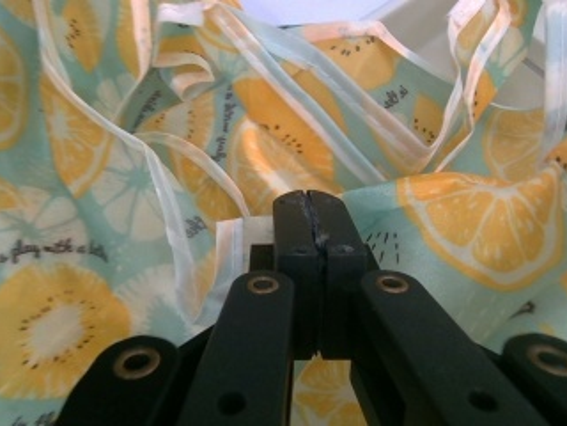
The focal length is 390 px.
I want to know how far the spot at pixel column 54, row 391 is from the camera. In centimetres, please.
11.1 centimetres

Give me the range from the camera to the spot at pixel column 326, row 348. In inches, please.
3.3 inches

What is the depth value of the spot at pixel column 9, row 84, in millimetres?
142 millimetres

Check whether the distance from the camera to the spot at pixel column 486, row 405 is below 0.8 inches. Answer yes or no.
no

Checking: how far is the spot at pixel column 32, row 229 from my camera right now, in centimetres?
13.9 centimetres

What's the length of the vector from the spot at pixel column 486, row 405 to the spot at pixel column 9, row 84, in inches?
6.9 inches

